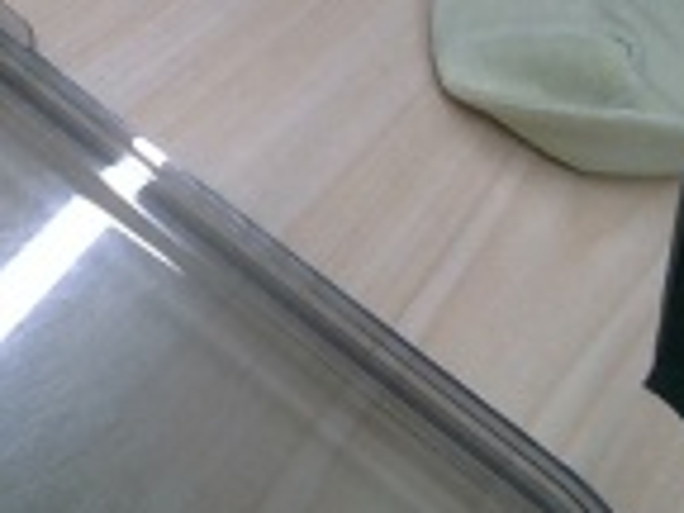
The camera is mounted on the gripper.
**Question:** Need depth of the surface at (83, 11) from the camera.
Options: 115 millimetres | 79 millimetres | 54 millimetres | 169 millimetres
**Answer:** 169 millimetres

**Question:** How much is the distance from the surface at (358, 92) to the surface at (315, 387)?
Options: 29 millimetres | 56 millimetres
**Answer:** 56 millimetres

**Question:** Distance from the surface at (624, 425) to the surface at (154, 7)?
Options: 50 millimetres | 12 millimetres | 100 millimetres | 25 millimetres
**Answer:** 100 millimetres

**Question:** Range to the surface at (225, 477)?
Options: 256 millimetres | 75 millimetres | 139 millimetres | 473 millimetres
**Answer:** 139 millimetres

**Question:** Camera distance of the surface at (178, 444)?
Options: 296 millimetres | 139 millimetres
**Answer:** 139 millimetres

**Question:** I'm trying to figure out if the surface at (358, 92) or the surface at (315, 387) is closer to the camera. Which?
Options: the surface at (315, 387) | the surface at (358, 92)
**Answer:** the surface at (315, 387)

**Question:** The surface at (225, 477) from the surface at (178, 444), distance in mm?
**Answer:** 8 millimetres

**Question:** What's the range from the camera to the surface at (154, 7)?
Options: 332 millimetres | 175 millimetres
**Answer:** 175 millimetres

